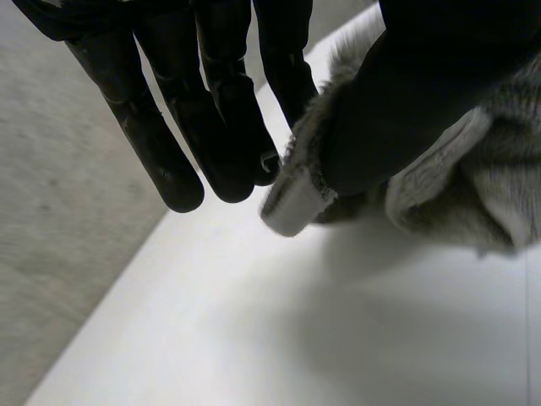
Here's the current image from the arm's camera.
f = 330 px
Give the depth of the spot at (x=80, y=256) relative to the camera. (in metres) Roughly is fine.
0.51 m.
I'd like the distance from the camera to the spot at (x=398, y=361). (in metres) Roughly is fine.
0.15 m.
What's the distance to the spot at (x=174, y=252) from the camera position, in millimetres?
432 mm.
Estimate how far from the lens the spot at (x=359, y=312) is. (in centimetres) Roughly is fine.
18 cm.
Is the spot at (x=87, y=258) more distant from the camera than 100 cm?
No.
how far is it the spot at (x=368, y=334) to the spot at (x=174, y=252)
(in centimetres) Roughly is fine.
32 cm.
